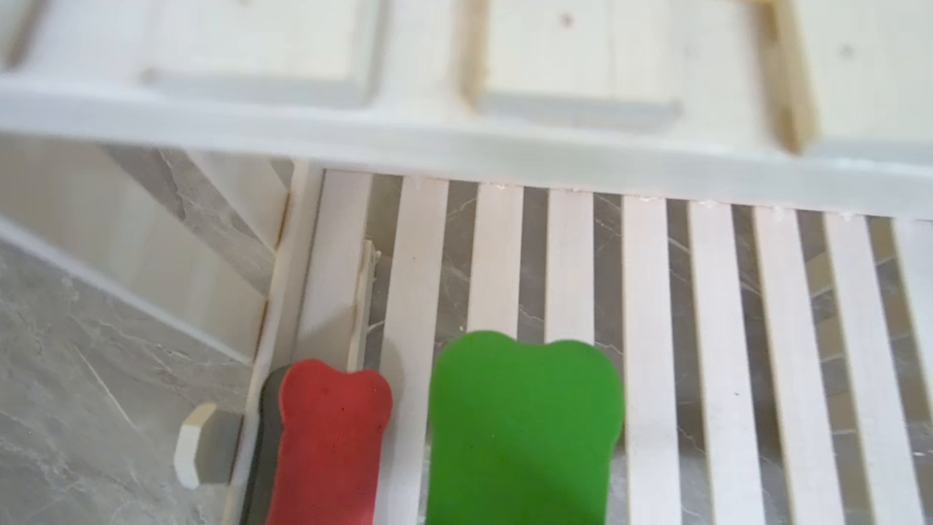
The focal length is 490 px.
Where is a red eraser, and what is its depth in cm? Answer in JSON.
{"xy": [319, 494], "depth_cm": 14.9}
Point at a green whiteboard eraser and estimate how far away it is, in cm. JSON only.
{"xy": [517, 480], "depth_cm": 9.1}
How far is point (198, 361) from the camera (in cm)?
30.7
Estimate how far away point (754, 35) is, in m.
0.054
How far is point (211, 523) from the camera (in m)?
0.281
